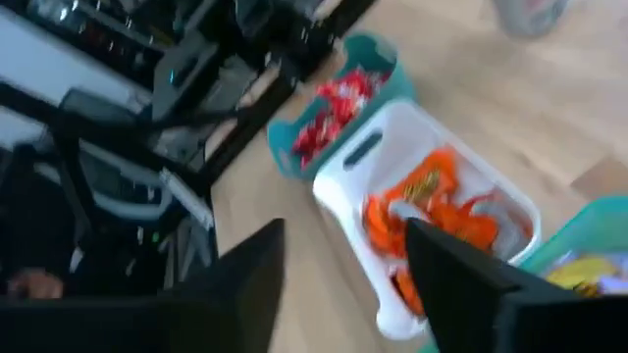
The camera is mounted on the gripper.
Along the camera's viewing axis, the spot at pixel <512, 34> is 35.9 cm out.
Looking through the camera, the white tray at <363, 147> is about 35.8 cm away.
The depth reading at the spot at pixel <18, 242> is 171.8 cm.
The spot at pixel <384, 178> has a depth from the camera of 38.9 cm.
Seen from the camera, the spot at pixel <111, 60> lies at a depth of 309.8 cm.
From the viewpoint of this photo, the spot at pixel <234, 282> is 6.3 cm away.
